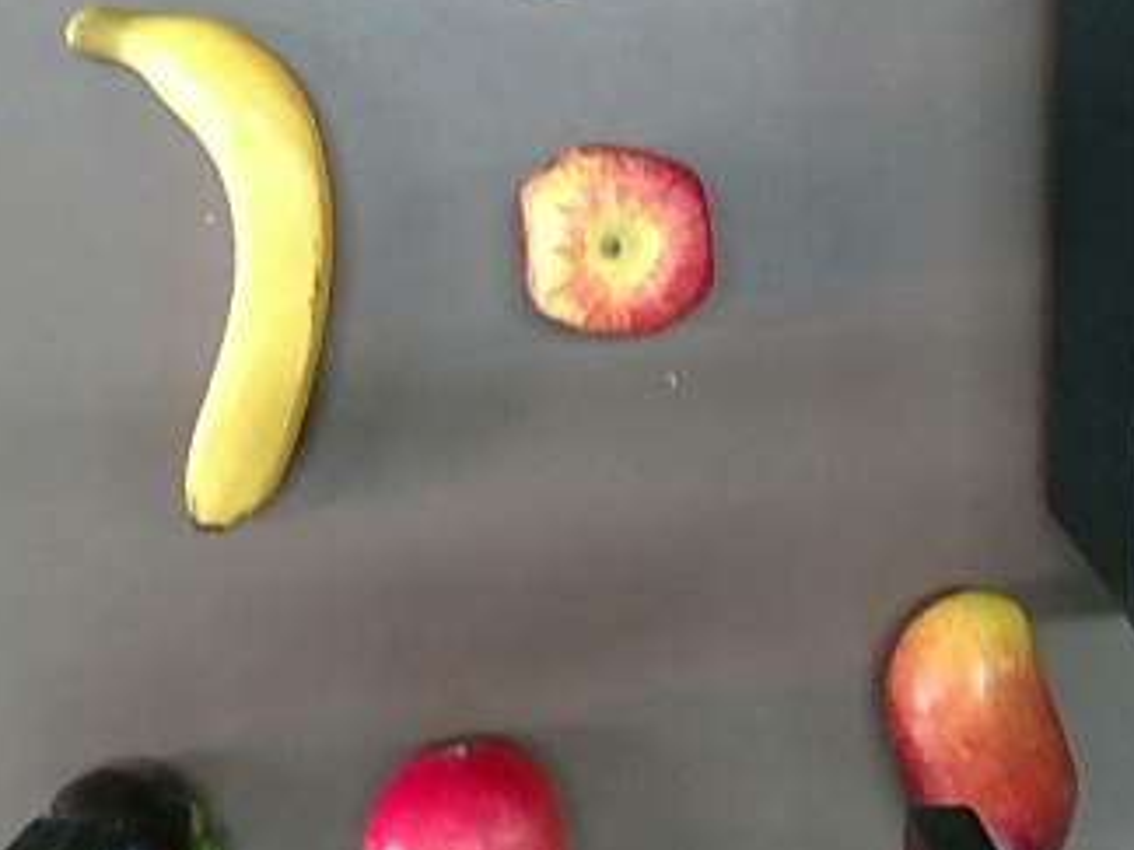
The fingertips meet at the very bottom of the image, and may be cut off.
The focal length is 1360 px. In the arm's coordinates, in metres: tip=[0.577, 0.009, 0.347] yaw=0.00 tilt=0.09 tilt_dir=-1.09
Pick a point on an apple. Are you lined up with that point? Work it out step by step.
Apple: at (617, 236)
Where the gripper would land: (533, 341)
Gap right in the image ≈ 0.029 m
Gap up in the image ≈ 0.045 m
Image right, in the arm's axes = (cos(yaw), sin(yaw)) = (cos(0.00), sin(0.00)) = (1.000, 0.000)
Image up, in the arm's axes = (-sin(yaw), cos(yaw)) = (0.000, 1.000)
Move = gap right × image right + gap up × image up = 0.029 × (1.000, 0.000) + 0.045 × (0.000, 1.000) = (0.029, 0.045) m
Goal = tip + move = (0.577, 0.009) + (0.029, 0.045) = (0.606, 0.054) m
Distance to move = √(0.029² + 0.045²) = 0.054 m
Lined up (within 0.02 m)? 0.054 ≥ 0.02, so no
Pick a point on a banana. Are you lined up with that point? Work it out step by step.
Banana: at (257, 267)
Where the gripper would land: (533, 341)
Gap right in the image ≈ -0.093 m
Gap up in the image ≈ 0.036 m
Image right, in the arm's axes = (cos(yaw), sin(yaw)) = (cos(0.00), sin(0.00)) = (1.000, 0.000)
Image up, in the arm's axes = (-sin(yaw), cos(yaw)) = (0.000, 1.000)
Move = gap right × image right + gap up × image up = -0.093 × (1.000, 0.000) + 0.036 × (0.000, 1.000) = (-0.093, 0.036) m
Goal = tip + move = (0.577, 0.009) + (-0.093, 0.036) = (0.484, 0.045) m
Distance to move = √((-0.093)² + 0.036²) = 0.100 m
Lined up (within 0.02 m)? 0.100 ≥ 0.02, so no
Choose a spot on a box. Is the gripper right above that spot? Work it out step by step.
Box: at (1111, 243)
Where the gripper would land: (533, 341)
Gap right in the image ≈ 0.191 m
Gap up in the image ≈ 0.039 m
Image right, in the arm's axes = (cos(yaw), sin(yaw)) = (cos(0.00), sin(0.00)) = (1.000, 0.000)
Image up, in the arm's axes = (-sin(yaw), cos(yaw)) = (0.000, 1.000)
Move = gap right × image right + gap up × image up = 0.191 × (1.000, 0.000) + 0.039 × (0.000, 1.000) = (0.191, 0.039) m
Goal = tip + move = (0.577, 0.009) + (0.191, 0.039) = (0.768, 0.048) m
Distance to move = √(0.191² + 0.039²) = 0.195 m
Lined up (within 0.02 m)? 0.195 ≥ 0.02, so no
